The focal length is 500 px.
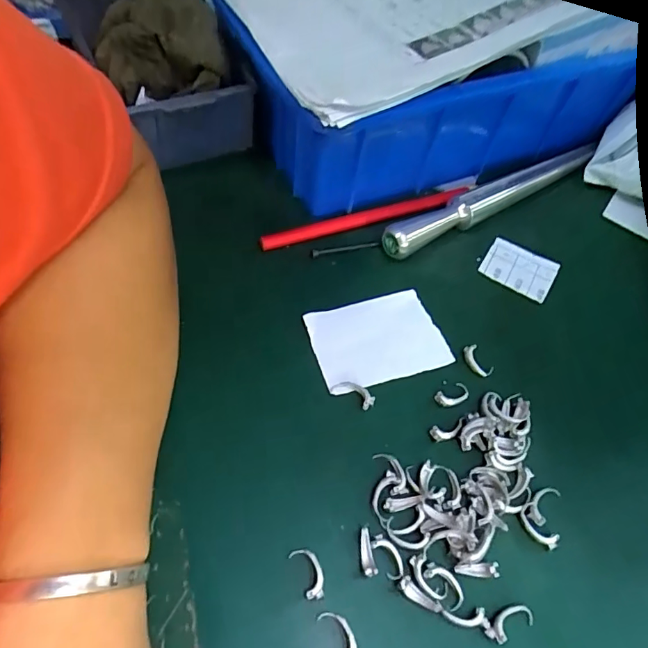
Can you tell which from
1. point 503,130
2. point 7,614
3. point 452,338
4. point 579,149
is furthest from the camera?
point 579,149

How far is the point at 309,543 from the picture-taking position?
0.230 meters

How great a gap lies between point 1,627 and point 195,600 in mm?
77

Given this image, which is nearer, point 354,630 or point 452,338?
point 354,630

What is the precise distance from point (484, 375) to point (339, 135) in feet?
0.509

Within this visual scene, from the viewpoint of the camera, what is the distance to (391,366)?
28.3cm

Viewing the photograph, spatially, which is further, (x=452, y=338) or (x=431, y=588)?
(x=452, y=338)

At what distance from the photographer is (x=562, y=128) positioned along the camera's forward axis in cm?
36.6

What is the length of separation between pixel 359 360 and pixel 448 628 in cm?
13.3

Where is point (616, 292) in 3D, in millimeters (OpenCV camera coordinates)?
(199, -21, 338)

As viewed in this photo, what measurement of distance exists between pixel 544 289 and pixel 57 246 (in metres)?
0.279

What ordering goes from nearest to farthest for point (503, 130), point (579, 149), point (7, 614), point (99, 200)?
point (7, 614)
point (99, 200)
point (503, 130)
point (579, 149)

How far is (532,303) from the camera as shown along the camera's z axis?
31.9cm

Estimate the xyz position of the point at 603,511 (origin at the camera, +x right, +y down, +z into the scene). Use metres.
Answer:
(0.142, 0.095, 0.253)

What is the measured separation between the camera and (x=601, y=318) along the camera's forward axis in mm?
323

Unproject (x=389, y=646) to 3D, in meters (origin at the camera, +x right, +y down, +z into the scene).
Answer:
(0.028, 0.137, 0.211)

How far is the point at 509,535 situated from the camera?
238 millimetres

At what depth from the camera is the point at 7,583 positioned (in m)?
0.166

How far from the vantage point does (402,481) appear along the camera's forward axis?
0.804 feet

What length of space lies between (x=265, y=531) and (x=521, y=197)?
278 mm

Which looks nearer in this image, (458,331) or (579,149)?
(458,331)

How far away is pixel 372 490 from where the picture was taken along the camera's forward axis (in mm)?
244

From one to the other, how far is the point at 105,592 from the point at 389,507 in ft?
0.415
